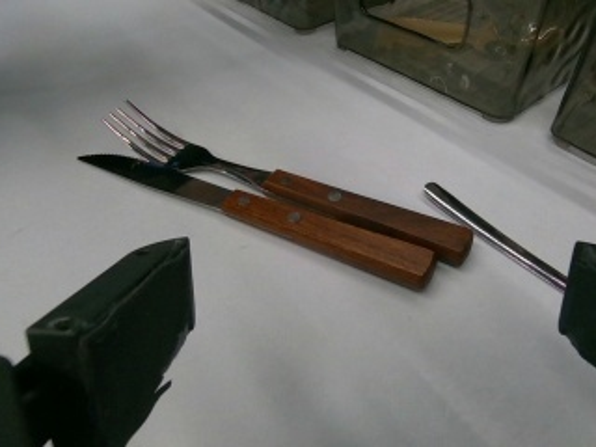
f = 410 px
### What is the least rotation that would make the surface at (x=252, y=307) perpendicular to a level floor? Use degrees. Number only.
90

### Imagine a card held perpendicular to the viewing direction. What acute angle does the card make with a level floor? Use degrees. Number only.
43

